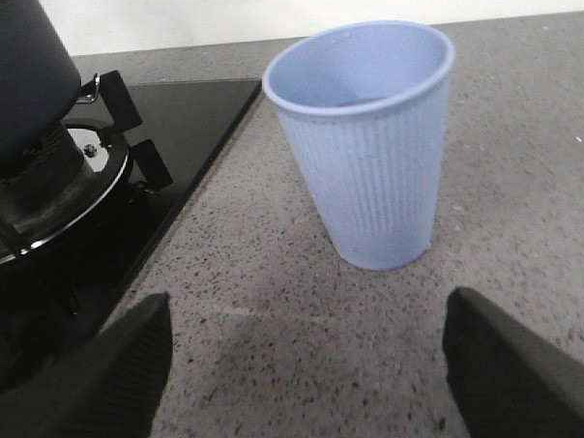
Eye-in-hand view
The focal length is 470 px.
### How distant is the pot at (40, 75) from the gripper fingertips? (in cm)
Around 27.5cm.

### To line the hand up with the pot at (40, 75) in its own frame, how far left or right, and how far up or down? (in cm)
17.0cm left, then 3.6cm up.

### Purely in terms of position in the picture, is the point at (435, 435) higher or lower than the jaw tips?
Lower.

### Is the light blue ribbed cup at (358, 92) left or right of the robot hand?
Right.

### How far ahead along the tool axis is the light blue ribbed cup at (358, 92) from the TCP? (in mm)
Around 156mm.

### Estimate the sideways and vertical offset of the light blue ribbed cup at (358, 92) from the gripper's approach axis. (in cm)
2.6cm right, then 3.4cm up.

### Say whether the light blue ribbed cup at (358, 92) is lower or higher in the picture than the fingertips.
Higher.

